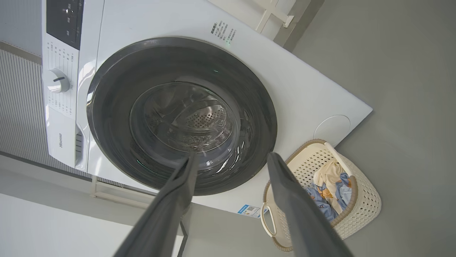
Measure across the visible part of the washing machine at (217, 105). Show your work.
Actual size ≈ 76.8 cm
Opposite edges: (43, 62), (343, 137)
Apparent size = sqrt((343 - 43)^2 + (137 - 62)^2) = 309 px
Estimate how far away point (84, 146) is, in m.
0.483
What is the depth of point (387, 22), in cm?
53.1
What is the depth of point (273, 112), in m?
0.401
